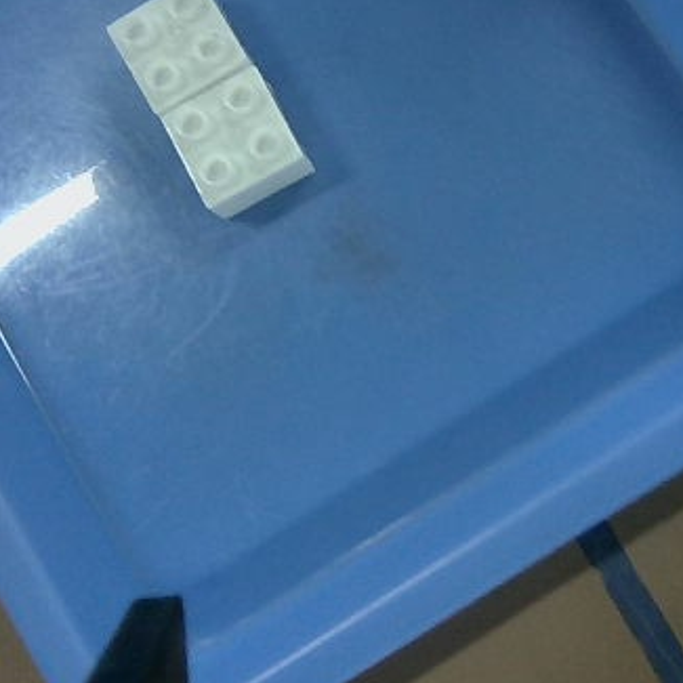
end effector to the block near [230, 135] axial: 5in.
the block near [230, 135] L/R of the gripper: Left.
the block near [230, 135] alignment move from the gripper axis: Left by 3in, up by 3in.
